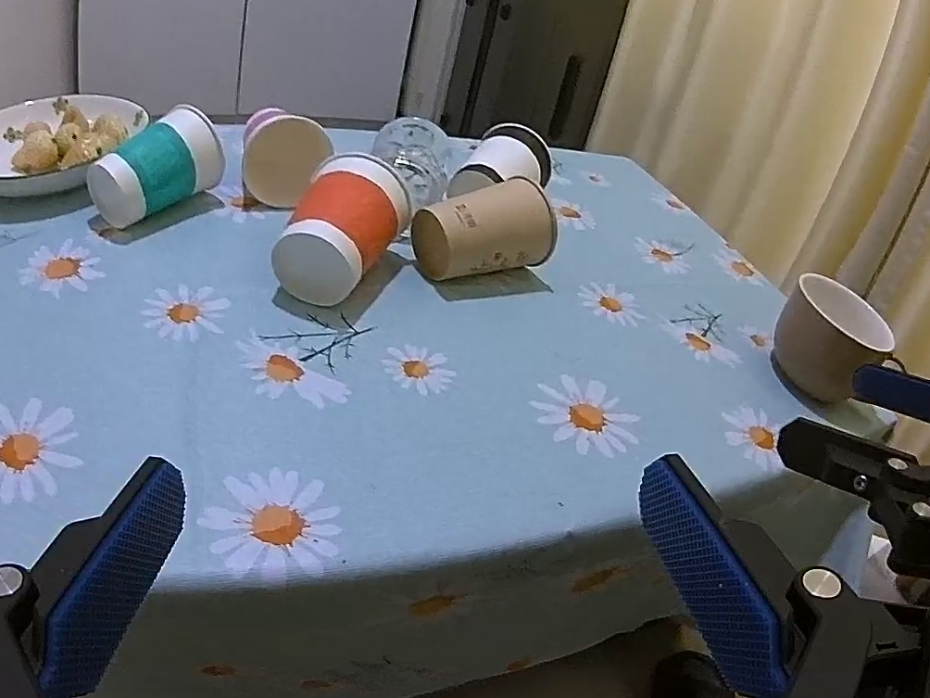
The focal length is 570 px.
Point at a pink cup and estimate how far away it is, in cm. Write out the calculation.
Location: (284, 158)
Endpoints: (269, 207), (296, 115)
Size in the image = sqrt((296 - 269)**2 + (207 - 115)**2) = 96 px
Physical size ~ 7.7 cm
Distance = focal length * physical size / size in the image = 570 * 7.7 / 96 = 45.7 cm
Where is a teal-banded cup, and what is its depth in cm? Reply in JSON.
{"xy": [155, 167], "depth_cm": 37.5}
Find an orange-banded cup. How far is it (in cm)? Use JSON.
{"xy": [335, 232], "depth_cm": 33.1}
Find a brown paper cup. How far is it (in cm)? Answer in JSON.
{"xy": [485, 241], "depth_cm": 38.6}
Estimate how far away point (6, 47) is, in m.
0.913
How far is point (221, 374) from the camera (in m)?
0.297
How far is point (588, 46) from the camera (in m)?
1.250
